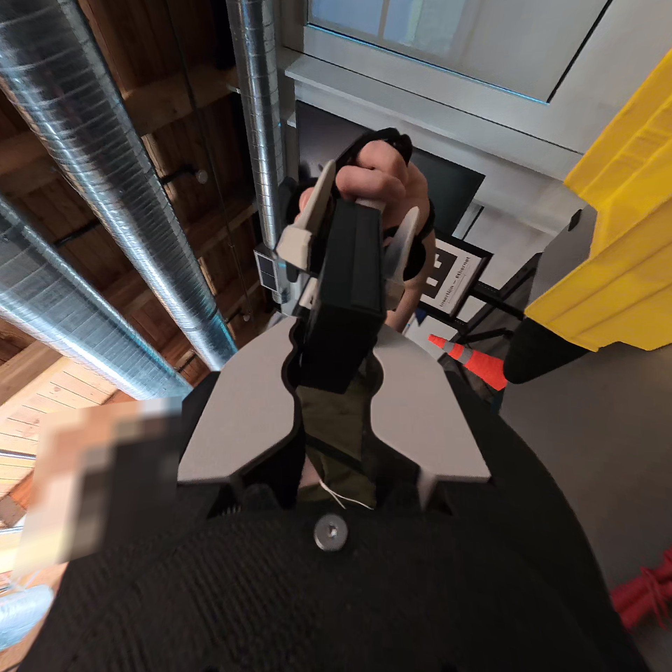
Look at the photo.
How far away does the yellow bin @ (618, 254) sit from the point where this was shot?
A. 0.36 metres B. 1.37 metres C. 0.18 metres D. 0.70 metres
C. 0.18 metres
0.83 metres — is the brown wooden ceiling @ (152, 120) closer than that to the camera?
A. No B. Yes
A. No
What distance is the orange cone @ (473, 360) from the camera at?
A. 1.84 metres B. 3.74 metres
A. 1.84 metres
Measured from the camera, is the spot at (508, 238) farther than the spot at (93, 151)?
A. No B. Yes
B. Yes
